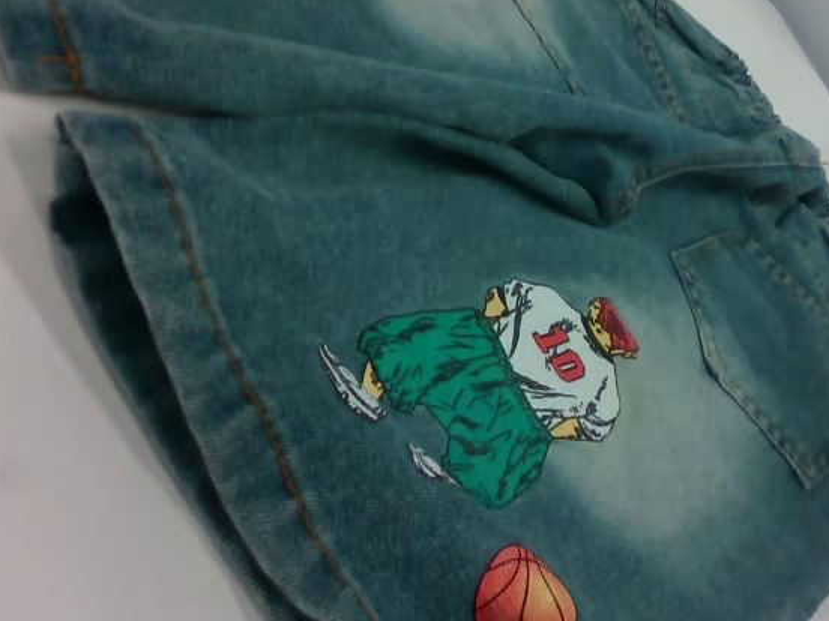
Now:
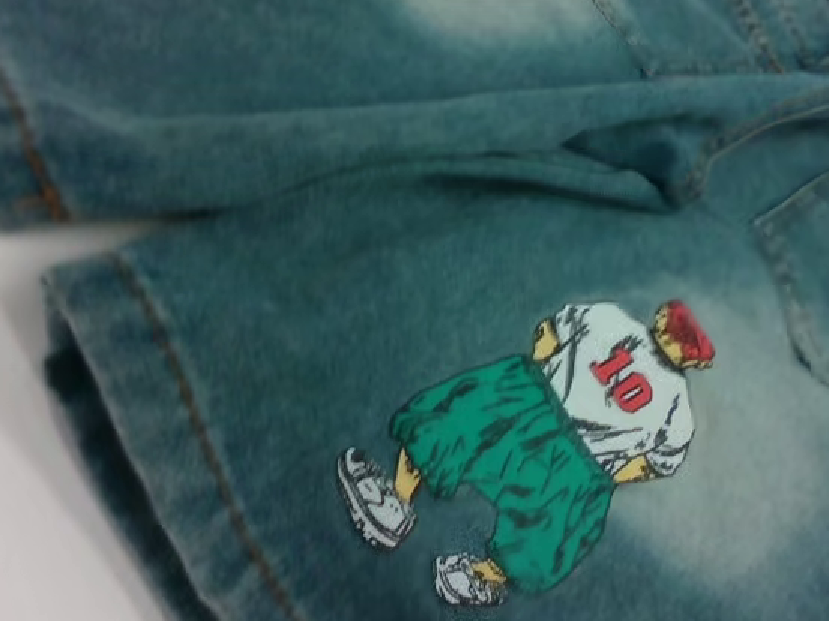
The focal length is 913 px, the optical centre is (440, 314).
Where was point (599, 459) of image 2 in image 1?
[539, 414]
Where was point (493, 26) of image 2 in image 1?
[456, 39]
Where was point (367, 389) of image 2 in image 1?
[340, 300]
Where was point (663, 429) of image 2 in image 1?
[593, 402]
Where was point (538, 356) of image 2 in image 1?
[489, 314]
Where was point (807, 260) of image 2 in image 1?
[714, 293]
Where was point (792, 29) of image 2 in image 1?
[703, 108]
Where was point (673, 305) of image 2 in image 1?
[604, 301]
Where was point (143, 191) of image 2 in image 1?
[155, 75]
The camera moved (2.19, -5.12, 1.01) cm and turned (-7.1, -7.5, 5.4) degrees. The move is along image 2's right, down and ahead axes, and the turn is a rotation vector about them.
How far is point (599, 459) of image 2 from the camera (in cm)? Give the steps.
Match in image 1: (539, 414)
Lens distortion: small
With the camera's turn undone = (539, 414) rotated by (7.1, 7.5, -5.4) degrees = (665, 286)
Shift in y = 286 − 459 = -173 px
Pixels from centre = 286 − 314 = -28 px
Depth = (focal length × move down − pixels from centre × move ahead) ÷ shift = (913 × (-5.12) − (-28) × 1.01) ÷ (-173) = (-4674.56 − (-28.28)) ÷ (-173) = -4646.28 ÷ (-173) = 26.9 cm
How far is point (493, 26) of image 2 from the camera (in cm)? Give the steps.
Match in image 1: (456, 39)
Lens distortion: small
With the camera's turn undone = (456, 39) rotated by (7.1, 7.5, -5.4) degrees = (547, -99)
Shift in y = -99 − 26 = -125 px
Pixels from centre = -99 − 314 = -413 px
Depth = (focal length × move down − pixels from centre × move ahead) ÷ shift = (913 × (-5.12) − (-413) × 1.01) ÷ (-125) = (-4674.56 − (-417.13)) ÷ (-125) = -4257.43 ÷ (-125) = 34.1 cm
